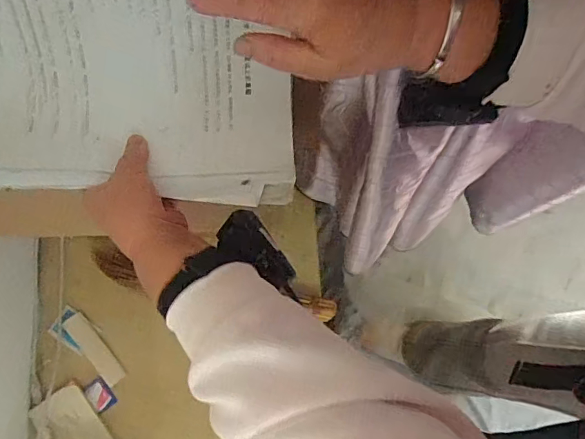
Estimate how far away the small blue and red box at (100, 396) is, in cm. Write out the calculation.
Endpoints: (90, 383), (109, 409)
True size ≈ 4.5 cm
Apparent size = √((109 − 90)² + (409 − 383)²) = 32 px
Focal length ≈ 460 px
Depth = focal length × true size / apparent size = 460 × 4.5 / 32 = 64.7 cm
